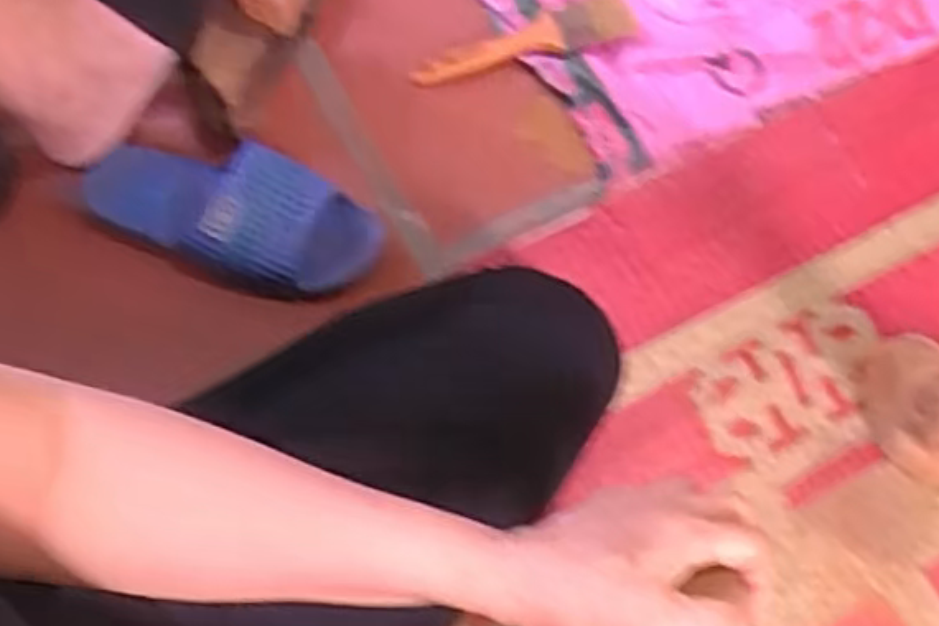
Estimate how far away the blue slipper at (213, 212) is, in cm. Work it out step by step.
Edge pixels: (106, 157), (369, 274)
Real span across the view: about 21.0 cm
Span in pixels = sqrt((369 - 106)^2 + (274 - 157)^2) = 288 px
Focal length: about 990 px
Depth = focal length * real span / span in pixels = 990 * 21.0 / 288 = 72.2 cm
